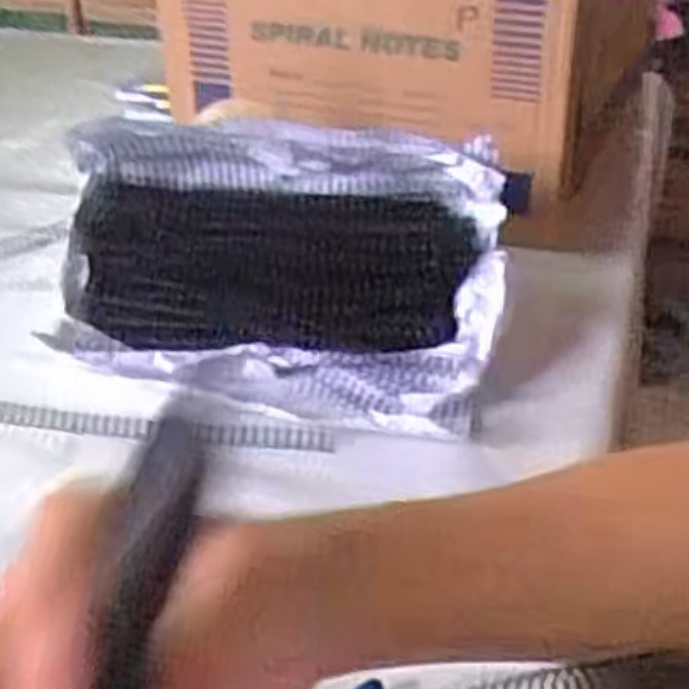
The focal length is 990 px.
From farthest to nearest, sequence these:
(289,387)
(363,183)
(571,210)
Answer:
(571,210) > (363,183) > (289,387)

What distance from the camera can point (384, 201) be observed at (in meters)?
0.649

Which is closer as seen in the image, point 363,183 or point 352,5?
point 363,183

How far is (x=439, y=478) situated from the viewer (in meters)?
0.538

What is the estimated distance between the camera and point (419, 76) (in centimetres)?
69.7

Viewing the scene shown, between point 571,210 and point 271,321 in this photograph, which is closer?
point 271,321

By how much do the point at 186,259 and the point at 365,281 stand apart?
11.3 cm

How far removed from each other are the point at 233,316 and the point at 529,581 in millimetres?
332

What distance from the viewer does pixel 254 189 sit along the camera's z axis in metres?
0.656

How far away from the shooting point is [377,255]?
1.968 ft

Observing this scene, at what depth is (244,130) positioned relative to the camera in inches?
23.86

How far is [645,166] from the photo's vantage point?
36.03 inches

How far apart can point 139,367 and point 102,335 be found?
0.038 m

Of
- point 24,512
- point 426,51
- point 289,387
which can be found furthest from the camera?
point 426,51

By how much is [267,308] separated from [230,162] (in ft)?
0.348

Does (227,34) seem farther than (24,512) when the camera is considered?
Yes

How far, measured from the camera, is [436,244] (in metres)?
0.608

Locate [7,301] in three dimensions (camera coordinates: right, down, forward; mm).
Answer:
(-229, -30, 687)

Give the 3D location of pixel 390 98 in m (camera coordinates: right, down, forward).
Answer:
(0.034, -0.182, 0.728)

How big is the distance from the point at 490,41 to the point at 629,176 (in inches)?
11.12

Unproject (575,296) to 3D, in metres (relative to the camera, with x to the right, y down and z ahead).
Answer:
(0.159, -0.033, 0.677)

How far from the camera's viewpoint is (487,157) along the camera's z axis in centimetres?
61.1

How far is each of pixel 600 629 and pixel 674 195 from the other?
1770mm
